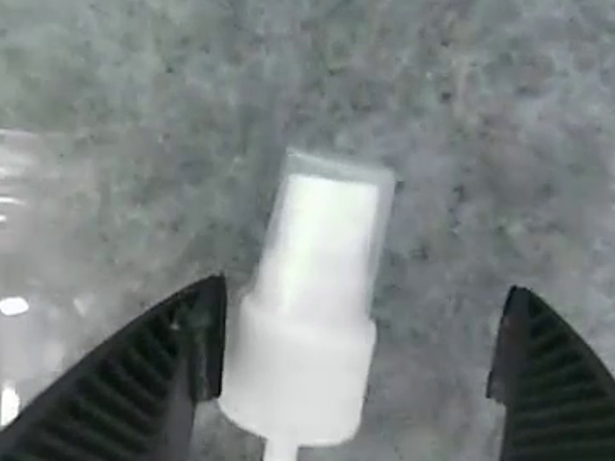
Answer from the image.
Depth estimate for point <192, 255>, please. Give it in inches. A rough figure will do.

5

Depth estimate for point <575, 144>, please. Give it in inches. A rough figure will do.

5

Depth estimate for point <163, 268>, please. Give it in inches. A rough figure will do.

5

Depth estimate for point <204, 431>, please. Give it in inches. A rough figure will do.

5

